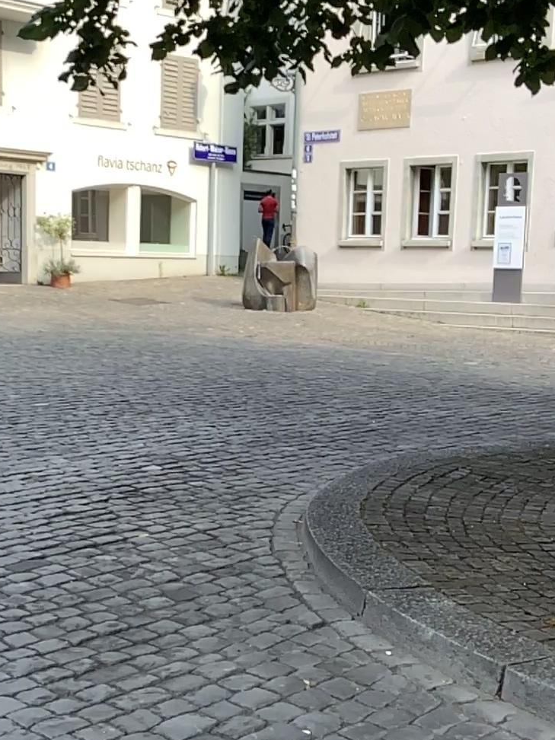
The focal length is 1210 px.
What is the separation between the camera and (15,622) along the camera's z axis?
433 centimetres

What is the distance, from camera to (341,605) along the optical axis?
4557 mm

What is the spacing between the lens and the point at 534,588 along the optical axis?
458 cm

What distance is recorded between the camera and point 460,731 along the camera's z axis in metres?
3.48

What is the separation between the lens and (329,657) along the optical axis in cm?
409

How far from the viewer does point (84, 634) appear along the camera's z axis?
13.9ft

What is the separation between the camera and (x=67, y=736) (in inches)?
133
